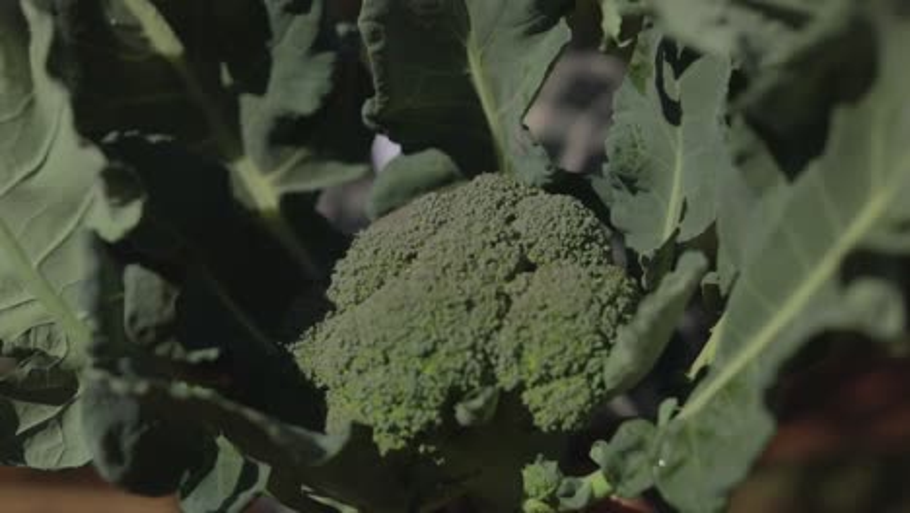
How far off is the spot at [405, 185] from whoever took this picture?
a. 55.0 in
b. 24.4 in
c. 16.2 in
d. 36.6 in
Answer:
d
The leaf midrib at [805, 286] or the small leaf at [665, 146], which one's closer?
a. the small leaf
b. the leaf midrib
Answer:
b
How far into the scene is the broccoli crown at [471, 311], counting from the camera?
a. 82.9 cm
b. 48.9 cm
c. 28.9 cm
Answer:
a
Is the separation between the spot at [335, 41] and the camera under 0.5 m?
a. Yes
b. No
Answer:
b
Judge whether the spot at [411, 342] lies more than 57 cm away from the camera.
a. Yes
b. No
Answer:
a
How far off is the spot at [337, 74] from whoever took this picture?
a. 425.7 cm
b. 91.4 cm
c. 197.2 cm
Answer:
b
